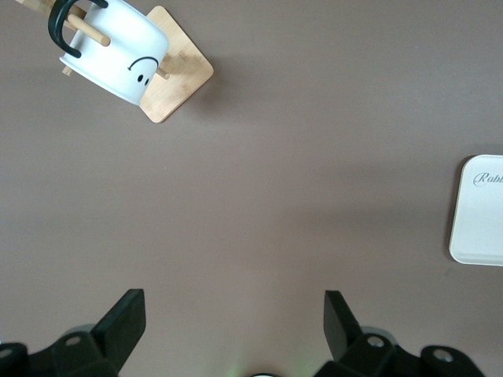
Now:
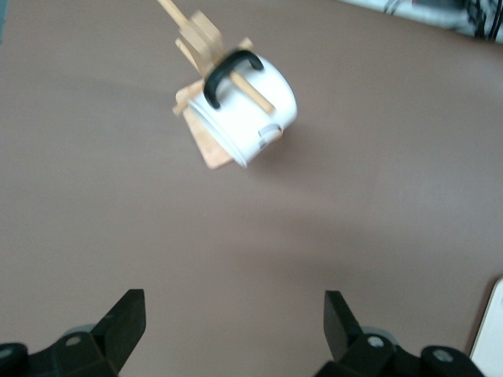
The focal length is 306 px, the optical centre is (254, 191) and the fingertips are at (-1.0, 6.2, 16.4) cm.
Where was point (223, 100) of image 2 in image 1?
[82, 48]
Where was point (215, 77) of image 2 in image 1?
[55, 26]
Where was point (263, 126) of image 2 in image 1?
[131, 63]
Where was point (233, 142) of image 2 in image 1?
[113, 88]
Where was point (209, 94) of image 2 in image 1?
[60, 45]
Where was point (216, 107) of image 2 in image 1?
[78, 56]
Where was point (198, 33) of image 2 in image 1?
out of view
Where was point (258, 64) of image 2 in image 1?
[102, 2]
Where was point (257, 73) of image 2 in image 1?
[103, 11]
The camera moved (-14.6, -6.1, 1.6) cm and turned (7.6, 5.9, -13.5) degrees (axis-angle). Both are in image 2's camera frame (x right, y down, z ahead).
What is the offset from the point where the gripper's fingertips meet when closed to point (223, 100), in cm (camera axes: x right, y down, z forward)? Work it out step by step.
In image 1: (82, 48)
Lens distortion: small
Corrected for the turn = (82, 48) rotated by (-7.6, -5.9, 13.5) degrees = (85, 49)
Disparity in x = 85 - 223 = -138 px
Pixels from centre = 85 - 254 = -169 px
Depth = (focal length × move right - pixels from centre × move ahead) / disparity = (306 × (-14.6) - (-169) × 1.6) / (-138) = (-4467.6 - (-270.4)) / (-138) = -4197.2 / (-138) = 30.4 cm
Right of the camera = (x - centre x) × depth / focal length = (223 - 254) × 30.4 / 306 = -3.1 cm
Down from the camera = (y - centre y) × depth / focal length = (100 - 191) × 30.4 / 306 = -9.0 cm
Offset = (right, down, depth) - fingertips = (-3.1, -9.0, 30.4) - (-1.0, 6.2, 16.4) = (-2.1, -15.2, 14.0) cm
Is that point where the fingertips would close? no
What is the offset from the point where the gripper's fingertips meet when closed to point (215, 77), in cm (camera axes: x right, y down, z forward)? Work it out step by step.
In image 1: (55, 26)
Lens distortion: small
Corrected for the turn = (55, 26) rotated by (-7.6, -5.9, 13.5) degrees = (64, 22)
Disparity in x = 64 - 215 = -151 px
Pixels from centre = 64 - 254 = -190 px
Depth = (focal length × move right - pixels from centre × move ahead) / disparity = (306 × (-14.6) - (-190) × 1.6) / (-151) = (-4467.6 - (-304)) / (-151) = -4163.6 / (-151) = 27.6 cm
Right of the camera = (x - centre x) × depth / focal length = (215 - 254) × 27.6 / 306 = -3.5 cm
Down from the camera = (y - centre y) × depth / focal length = (77 - 191) × 27.6 / 306 = -10.3 cm
Offset = (right, down, depth) - fingertips = (-3.5, -10.3, 27.6) - (-1.0, 6.2, 16.4) = (-2.5, -16.5, 11.2) cm
Is that point where the fingertips would close? no
